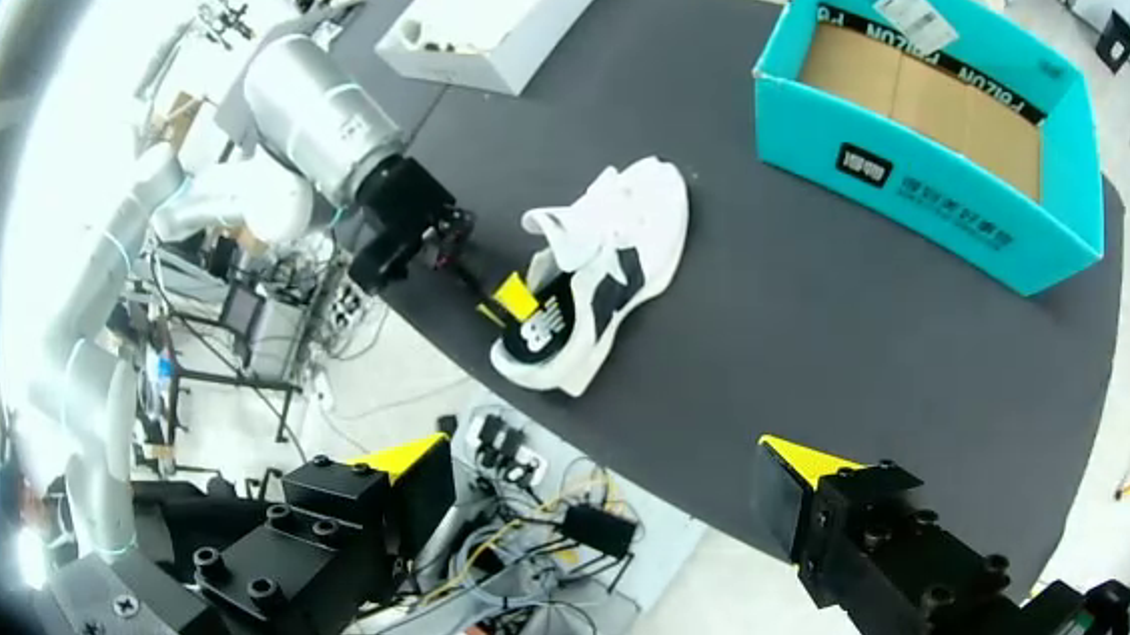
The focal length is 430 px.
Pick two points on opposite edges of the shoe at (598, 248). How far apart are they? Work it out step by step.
True span: about 24.6 cm
Opposite edges: (564, 393), (618, 169)
Span in pixels = sqrt((618 - 564)^2 + (393 - 169)^2) = 230 px
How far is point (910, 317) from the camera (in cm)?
37.9
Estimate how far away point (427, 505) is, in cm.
9.2
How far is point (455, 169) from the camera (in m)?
0.629
